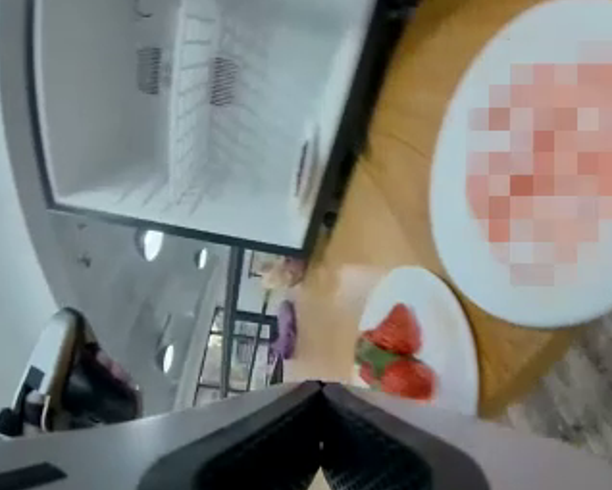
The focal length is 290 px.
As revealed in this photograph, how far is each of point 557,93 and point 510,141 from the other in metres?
0.033

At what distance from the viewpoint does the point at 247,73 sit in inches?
19.57

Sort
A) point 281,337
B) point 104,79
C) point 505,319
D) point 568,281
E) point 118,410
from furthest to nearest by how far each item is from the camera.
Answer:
point 281,337 → point 104,79 → point 118,410 → point 505,319 → point 568,281

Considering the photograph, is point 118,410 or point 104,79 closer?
point 118,410

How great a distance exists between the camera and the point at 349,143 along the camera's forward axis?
1.235 feet

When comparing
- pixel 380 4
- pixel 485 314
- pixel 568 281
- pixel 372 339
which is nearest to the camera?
pixel 568 281

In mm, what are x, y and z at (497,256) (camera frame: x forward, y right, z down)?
(126, 94, 6)

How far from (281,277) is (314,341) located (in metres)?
0.194

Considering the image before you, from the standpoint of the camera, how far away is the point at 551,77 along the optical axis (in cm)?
10.0

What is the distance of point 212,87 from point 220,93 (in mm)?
18

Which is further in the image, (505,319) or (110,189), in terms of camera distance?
(110,189)

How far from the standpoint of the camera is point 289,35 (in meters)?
0.456

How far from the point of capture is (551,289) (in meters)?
0.094

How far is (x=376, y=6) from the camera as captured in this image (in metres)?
0.272

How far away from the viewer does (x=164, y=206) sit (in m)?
0.460

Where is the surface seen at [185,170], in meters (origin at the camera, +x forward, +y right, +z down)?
(0.489, -0.213, -0.132)

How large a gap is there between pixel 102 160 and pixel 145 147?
0.322 feet

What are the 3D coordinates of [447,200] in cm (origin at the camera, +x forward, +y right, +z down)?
(17.1, 8.9, -2.8)

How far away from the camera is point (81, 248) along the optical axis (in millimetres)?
2996

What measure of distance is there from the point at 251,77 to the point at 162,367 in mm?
5989

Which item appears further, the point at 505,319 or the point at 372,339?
the point at 372,339

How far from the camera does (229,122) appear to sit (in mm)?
551

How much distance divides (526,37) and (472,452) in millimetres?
189
